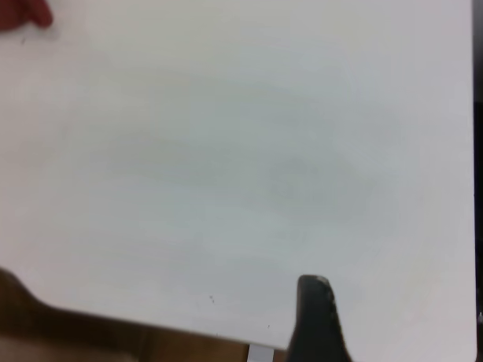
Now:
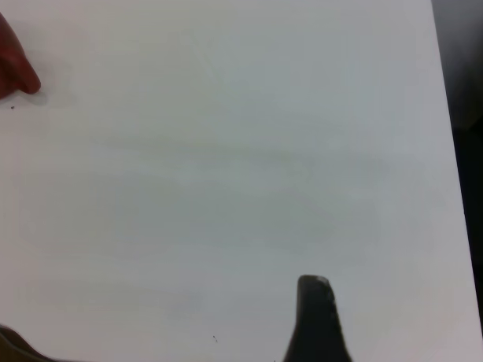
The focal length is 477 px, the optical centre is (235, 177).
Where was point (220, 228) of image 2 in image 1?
[228, 190]
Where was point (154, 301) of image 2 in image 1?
[155, 257]
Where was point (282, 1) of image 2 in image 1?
out of view
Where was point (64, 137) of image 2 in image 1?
[75, 77]
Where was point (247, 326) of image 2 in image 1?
[246, 292]
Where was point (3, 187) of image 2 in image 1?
[9, 124]
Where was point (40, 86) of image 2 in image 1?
[53, 19]
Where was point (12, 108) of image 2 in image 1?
[24, 40]
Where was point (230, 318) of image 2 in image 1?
[229, 281]
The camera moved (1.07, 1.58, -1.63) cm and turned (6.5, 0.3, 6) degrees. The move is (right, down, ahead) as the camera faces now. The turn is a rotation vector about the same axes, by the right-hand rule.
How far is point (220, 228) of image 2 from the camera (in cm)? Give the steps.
Match in image 1: (228, 190)
Lens distortion: small
Corrected for the turn = (228, 190) rotated by (-6.5, -0.3, -6) degrees = (230, 245)
Parallax in y = 245 - 228 = 17 px
Pixels from centre = 245 - 177 = 68 px
Depth = (focal length × move down - pixels from centre × move ahead) / parallax = (477 × 1.58 - 68 × (-1.63)) / 17 = (753.66 - (-110.84)) / 17 = 864.5 / 17 = 50.9 cm
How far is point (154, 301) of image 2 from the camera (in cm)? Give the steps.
Match in image 1: (155, 257)
Lens distortion: small
Corrected for the turn = (155, 257) rotated by (-6.5, -0.3, -6) degrees = (162, 322)
Parallax in y = 322 - 301 = 21 px
Pixels from centre = 322 - 177 = 145 px
Depth = (focal length × move down - pixels from centre × move ahead) / parallax = (477 × 1.58 - 145 × (-1.63)) / 21 = (753.66 - (-236.35)) / 21 = 990.01 / 21 = 47.1 cm
